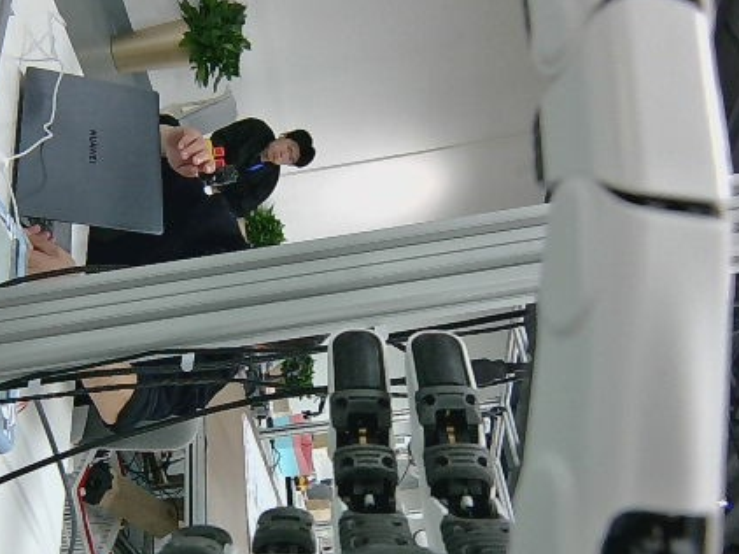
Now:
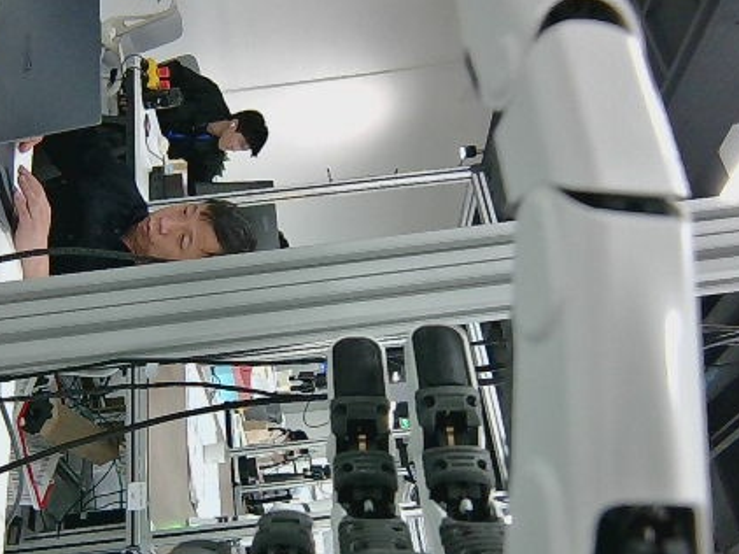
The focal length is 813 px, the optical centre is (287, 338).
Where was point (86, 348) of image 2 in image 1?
[118, 342]
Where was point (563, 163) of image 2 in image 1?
moved
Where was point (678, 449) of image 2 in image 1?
on the gripper
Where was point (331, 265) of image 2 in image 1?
[359, 252]
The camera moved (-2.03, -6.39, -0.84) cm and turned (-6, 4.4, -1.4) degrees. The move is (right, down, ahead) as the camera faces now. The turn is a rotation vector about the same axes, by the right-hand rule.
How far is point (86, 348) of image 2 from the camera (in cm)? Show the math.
In image 1: (118, 342)
Lens distortion: small
Without the rotation = (118, 342) rotated by (6, -4.4, 1.4) degrees = (52, 251)
Shift in y = 251 − 348 = -97 px
Pixels from centre = 251 − 338 = -87 px
Depth = (focal length × move down − pixels from centre × move ahead) / shift = (813 × (-6.39) − (-87) × (-0.84)) / (-97) = (-5195.07 − 73.08) / (-97) = -5268.15 / (-97) = 54.3 cm
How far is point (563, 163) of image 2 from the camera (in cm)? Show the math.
In image 1: it moved, so can't triangulate
Depth ≈ 8.5 cm
